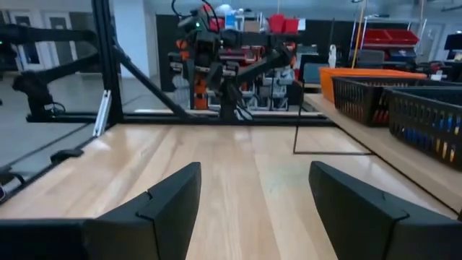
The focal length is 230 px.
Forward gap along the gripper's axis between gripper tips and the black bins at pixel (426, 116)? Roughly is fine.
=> Measured along the approach axis, the fingertips are short of the black bins at pixel (426, 116) by 108 mm.
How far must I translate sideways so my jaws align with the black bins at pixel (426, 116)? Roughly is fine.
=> For the fingers to line up with the black bins at pixel (426, 116), the hand should shift 167 mm right.
